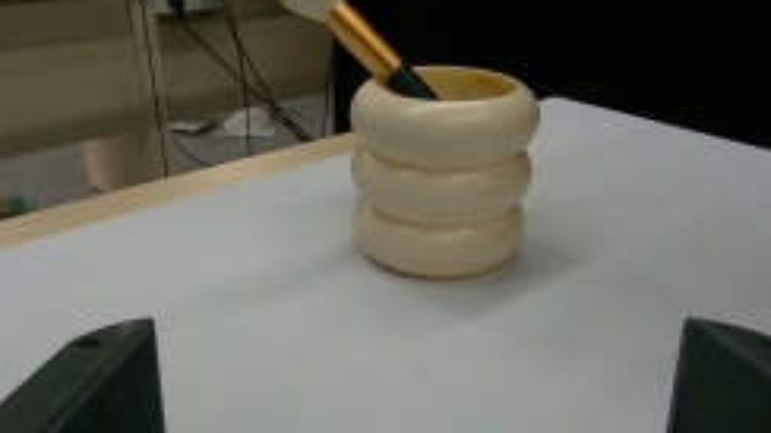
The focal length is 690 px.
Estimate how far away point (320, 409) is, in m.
0.302
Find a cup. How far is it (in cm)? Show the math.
Pixel: (440, 162)
Edges: (352, 172), (529, 172)
Size in the image = 529 − 352 = 177 px
True size ≈ 9.8 cm
Depth = focal length × true size / size in the image = 690 × 9.8 / 177 = 38.2 cm
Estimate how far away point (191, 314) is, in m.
0.367
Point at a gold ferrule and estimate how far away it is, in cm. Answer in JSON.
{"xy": [352, 30], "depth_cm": 37.3}
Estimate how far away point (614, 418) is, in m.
0.300
